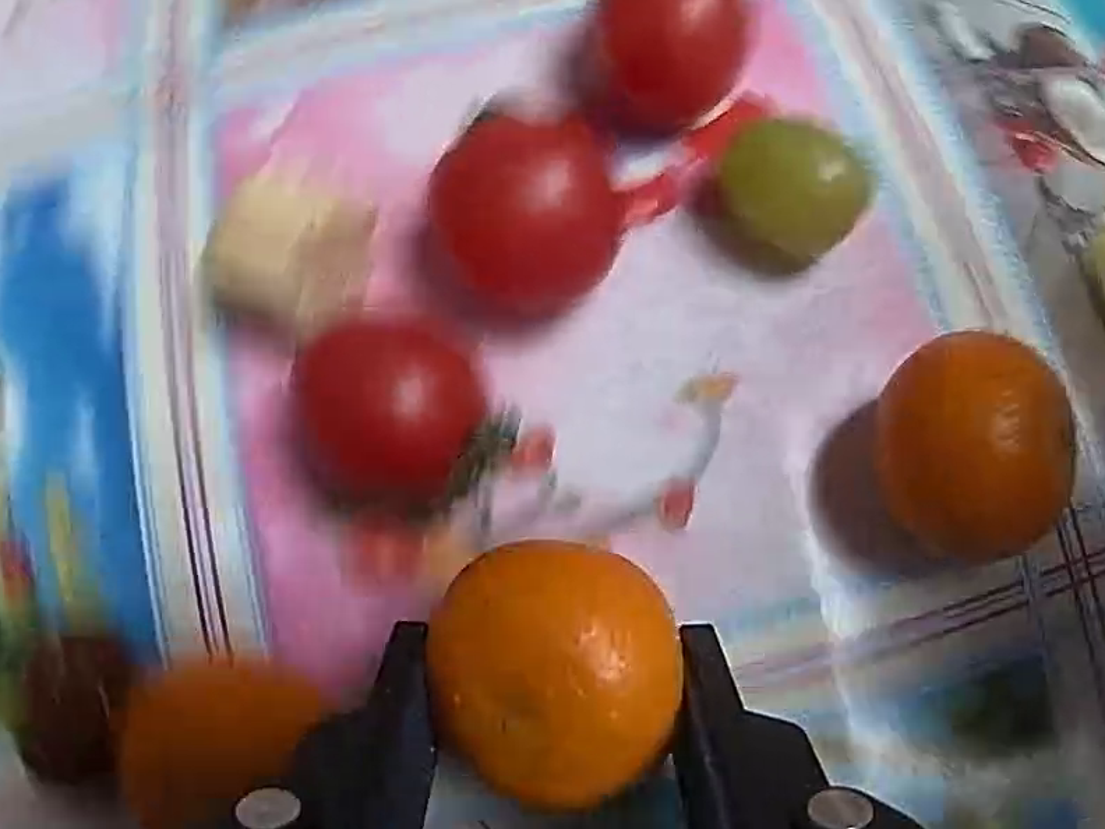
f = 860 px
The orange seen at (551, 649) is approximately 3.2 cm in width.
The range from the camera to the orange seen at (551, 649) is 9.8 cm.
